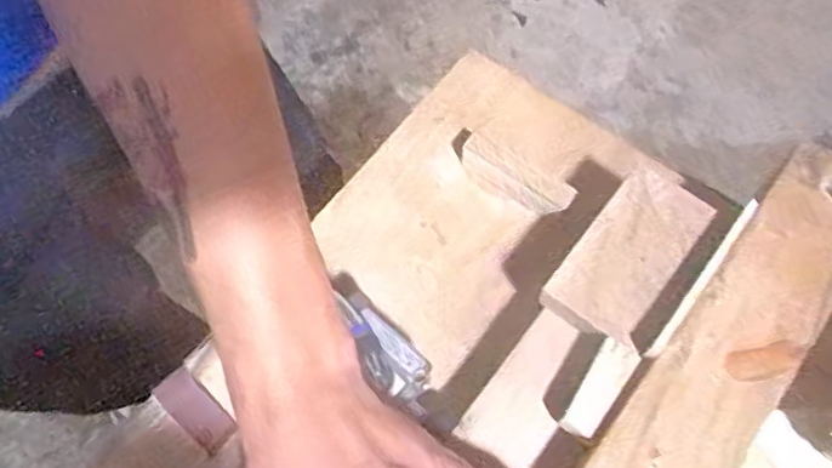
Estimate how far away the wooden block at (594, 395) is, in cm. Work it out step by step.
Edges: (627, 344), (572, 435)
Physical span ≈ 5.4 cm
Span in the image = √((627 - 572)² + (435 - 344)²) = 106 px
Focal length ≈ 720 px
Depth = focal length × physical span / span in the image = 720 × 5.4 / 106 = 36.7 cm
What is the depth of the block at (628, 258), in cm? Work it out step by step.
Edges: (680, 183), (581, 330)
Physical span ≈ 9.5 cm
Span in the image = √((680 - 581)² + (330 - 183)²) = 177 px
Depth = focal length × physical span / span in the image = 720 × 9.5 / 177 = 38.6 cm
